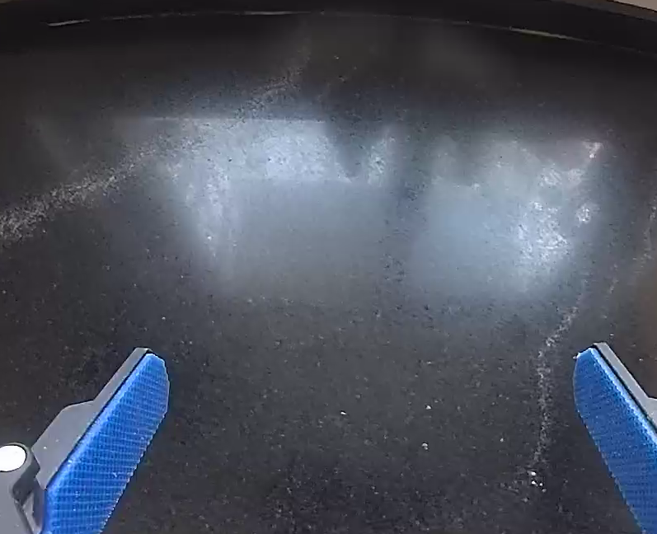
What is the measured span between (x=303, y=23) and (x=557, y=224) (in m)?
0.270

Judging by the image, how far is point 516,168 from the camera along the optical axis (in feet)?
1.100

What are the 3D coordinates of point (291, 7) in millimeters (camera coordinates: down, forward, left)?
(-228, 407, 36)

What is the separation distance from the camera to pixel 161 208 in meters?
0.329

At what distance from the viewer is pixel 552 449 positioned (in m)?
0.257

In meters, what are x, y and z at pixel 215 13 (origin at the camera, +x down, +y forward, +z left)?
(-0.228, 0.414, 0.107)

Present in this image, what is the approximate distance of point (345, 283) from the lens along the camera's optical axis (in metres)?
0.305

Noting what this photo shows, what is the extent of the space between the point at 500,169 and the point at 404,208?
0.078 meters

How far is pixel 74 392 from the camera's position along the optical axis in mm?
277

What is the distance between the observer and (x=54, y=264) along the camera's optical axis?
12.33 inches

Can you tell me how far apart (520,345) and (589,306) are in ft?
0.184

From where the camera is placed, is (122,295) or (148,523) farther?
(122,295)

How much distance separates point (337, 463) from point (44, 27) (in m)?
0.487

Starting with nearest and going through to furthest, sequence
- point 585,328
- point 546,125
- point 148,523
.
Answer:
point 148,523, point 585,328, point 546,125

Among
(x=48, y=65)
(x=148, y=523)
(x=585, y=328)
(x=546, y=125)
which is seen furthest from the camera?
(x=48, y=65)

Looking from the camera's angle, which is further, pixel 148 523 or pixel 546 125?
pixel 546 125

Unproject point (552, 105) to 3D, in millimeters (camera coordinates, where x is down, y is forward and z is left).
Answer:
(-126, 360, -178)

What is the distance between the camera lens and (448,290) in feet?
0.986

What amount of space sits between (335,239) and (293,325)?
0.200 ft

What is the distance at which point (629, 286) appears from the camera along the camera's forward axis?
0.970 feet

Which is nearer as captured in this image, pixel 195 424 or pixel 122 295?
pixel 195 424

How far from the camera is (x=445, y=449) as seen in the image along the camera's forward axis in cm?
26.2

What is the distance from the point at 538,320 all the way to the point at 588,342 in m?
0.036
